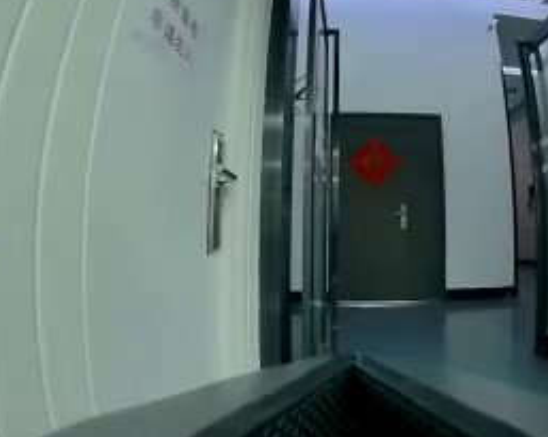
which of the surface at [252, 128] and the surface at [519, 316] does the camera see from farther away surface at [519, 316]
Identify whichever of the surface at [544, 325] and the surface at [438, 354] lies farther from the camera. surface at [438, 354]
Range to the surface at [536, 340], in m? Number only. 1.67
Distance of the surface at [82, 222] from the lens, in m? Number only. 0.43
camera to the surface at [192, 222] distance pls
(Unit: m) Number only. 0.78
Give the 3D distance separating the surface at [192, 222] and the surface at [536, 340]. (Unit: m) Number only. 2.28
